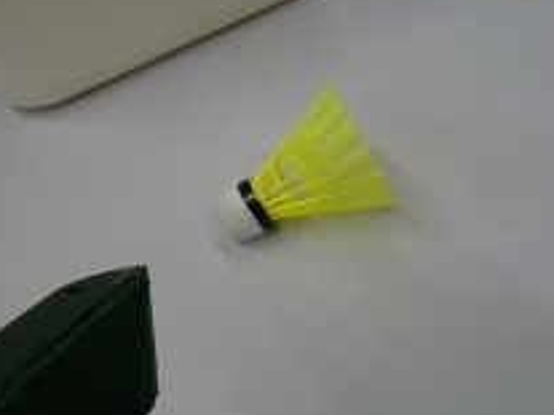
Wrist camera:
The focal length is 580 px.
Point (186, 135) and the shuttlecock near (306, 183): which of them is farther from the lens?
Point (186, 135), by depth.

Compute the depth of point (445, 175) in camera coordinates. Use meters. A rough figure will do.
It's about 0.30m away.

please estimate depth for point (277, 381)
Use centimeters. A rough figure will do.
Somewhere near 24cm.

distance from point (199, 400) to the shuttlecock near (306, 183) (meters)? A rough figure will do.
0.10m or so.

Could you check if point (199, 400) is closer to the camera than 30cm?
yep

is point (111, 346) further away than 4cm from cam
yep

